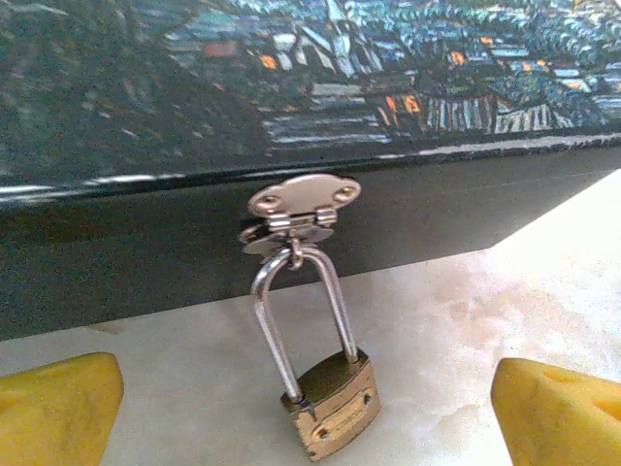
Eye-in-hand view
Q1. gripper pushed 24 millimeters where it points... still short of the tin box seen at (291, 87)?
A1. No

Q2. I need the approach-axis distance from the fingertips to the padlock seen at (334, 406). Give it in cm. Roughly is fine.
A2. 1 centimeter

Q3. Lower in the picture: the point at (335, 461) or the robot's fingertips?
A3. The point at (335, 461)

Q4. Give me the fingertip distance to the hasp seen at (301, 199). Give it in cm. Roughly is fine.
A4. 5 centimeters

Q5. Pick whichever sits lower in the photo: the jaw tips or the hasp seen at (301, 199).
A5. The jaw tips

